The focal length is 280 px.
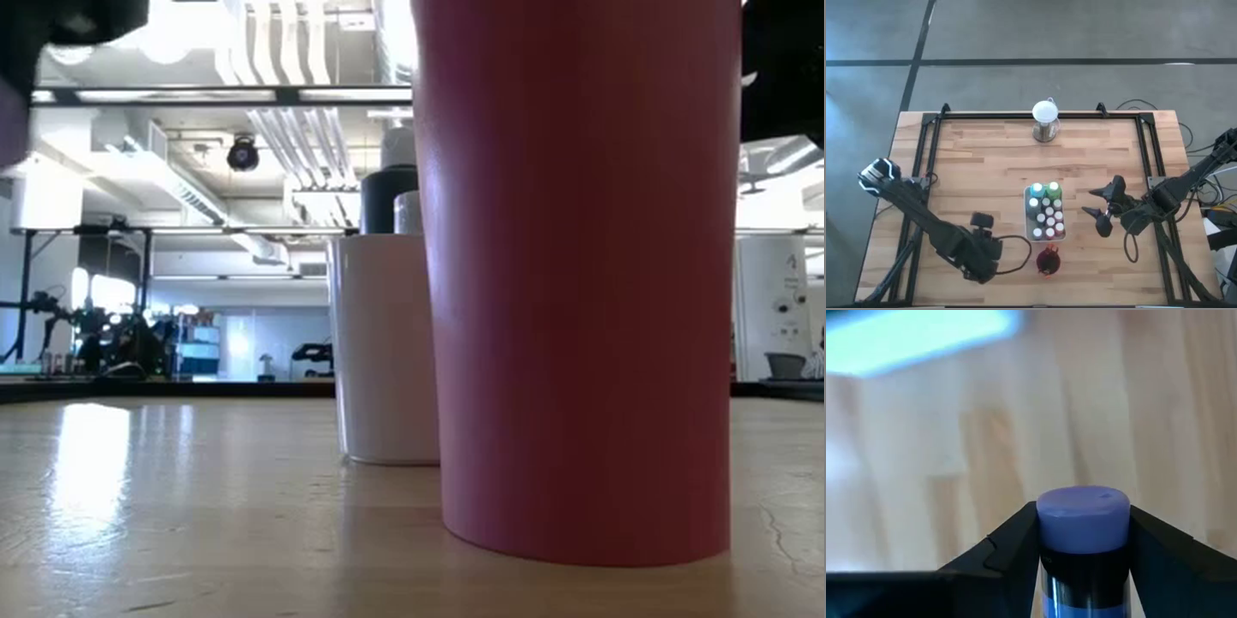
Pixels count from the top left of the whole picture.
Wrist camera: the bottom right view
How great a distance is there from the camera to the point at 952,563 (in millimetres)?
65

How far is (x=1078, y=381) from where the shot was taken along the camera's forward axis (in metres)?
0.204

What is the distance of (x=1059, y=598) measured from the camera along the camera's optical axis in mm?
89

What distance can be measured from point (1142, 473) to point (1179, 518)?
43mm

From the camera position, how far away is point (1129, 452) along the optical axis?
0.200 meters

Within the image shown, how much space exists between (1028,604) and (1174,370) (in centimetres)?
18.1

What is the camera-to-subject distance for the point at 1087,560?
0.083 metres

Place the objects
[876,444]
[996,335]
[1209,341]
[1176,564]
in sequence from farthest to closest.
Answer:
[876,444]
[996,335]
[1209,341]
[1176,564]

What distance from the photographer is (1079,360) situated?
0.665ft

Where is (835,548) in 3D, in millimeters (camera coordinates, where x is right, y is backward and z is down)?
(-184, -276, 80)

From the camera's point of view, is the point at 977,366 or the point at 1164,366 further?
the point at 977,366

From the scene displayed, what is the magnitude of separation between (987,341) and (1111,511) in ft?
0.603

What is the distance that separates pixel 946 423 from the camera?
0.235 metres

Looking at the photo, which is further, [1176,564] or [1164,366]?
[1164,366]

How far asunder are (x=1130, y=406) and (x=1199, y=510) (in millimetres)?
92

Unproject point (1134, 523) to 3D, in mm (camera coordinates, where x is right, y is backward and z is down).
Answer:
(34, -87, 19)

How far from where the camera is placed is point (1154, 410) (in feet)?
0.632

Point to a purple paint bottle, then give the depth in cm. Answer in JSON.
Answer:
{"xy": [1084, 515], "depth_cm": 8.2}
